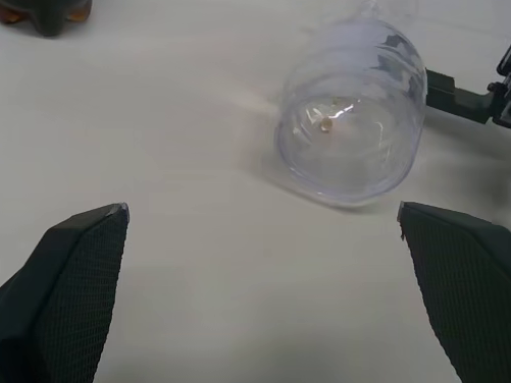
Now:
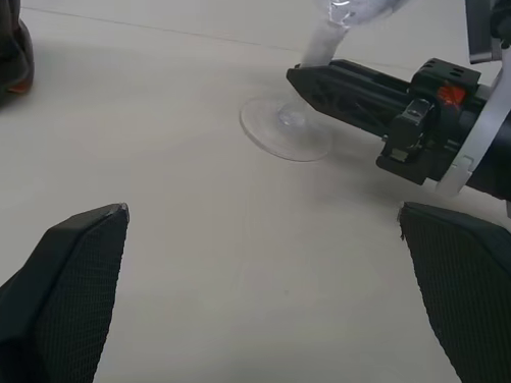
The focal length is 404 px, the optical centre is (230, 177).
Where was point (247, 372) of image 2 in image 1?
[305, 268]
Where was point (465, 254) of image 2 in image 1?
on the gripper
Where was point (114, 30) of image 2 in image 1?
out of view
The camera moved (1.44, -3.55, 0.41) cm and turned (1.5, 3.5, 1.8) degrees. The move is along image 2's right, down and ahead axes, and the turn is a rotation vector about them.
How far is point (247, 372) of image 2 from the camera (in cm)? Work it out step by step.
Same point in image 1: (305, 268)
Lens distortion: small
Without the rotation = (305, 268) rotated by (-1.5, -3.5, -1.8) degrees = (283, 276)
Disparity in y = 276 - 372 = -96 px
Pixels from centre = 276 - 177 = 99 px
Depth = (focal length · move down - pixels from centre · move ahead) / disparity = (404 · (-3.55) - 99 · 0.41) / (-96) = (-1434.2 - 40.59) / (-96) = -1474.79 / (-96) = 15.4 cm
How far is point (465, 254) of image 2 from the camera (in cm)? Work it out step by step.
Same point in image 1: it moves with the camera, so can't triangulate
Estimated depth ≈ 7.5 cm
